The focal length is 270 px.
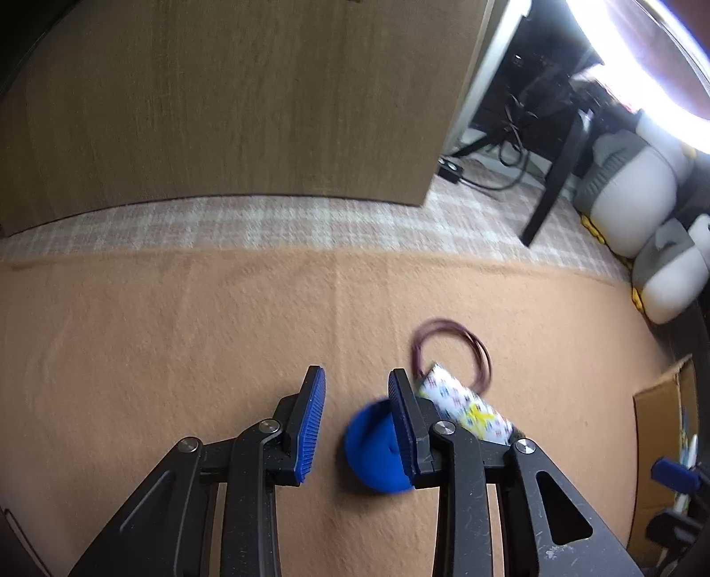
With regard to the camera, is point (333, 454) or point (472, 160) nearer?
point (333, 454)

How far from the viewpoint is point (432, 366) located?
141 mm

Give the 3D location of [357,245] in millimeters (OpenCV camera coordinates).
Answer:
(1, -39, 186)

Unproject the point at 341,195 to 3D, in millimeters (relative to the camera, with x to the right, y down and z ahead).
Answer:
(-11, -84, 202)

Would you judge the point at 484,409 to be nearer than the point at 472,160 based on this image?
Yes

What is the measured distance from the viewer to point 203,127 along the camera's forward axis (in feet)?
0.45

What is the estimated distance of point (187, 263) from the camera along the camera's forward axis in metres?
0.15

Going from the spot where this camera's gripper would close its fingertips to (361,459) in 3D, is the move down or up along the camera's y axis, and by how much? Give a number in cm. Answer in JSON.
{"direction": "down", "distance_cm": 3.8}

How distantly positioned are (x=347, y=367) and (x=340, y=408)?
2.3 cm

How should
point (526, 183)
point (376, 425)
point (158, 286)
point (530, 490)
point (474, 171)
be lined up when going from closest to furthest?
point (530, 490) < point (376, 425) < point (158, 286) < point (474, 171) < point (526, 183)

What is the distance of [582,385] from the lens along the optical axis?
0.544ft

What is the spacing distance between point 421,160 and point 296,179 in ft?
0.31

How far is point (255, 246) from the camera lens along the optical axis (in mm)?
171

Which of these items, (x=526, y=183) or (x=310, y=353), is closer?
(x=310, y=353)

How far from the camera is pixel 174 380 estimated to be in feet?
0.40

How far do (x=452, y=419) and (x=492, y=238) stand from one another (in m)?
0.17

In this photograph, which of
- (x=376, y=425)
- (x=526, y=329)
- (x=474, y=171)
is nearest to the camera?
(x=376, y=425)

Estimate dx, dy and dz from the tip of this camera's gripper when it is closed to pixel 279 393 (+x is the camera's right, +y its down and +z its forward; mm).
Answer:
(-39, 12, 1)

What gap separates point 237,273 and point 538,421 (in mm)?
225

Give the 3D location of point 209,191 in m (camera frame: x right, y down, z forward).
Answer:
(-0.116, -0.087, 0.181)

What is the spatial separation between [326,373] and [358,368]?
0.057 ft

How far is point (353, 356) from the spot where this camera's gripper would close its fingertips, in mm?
18

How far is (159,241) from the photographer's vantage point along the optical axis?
0.520 feet

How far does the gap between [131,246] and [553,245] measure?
40.2 centimetres

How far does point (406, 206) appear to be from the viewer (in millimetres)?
215

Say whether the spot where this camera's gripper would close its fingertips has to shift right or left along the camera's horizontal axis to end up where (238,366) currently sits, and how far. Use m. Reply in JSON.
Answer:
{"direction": "left", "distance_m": 0.063}

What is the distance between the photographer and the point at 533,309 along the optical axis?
18.9 cm
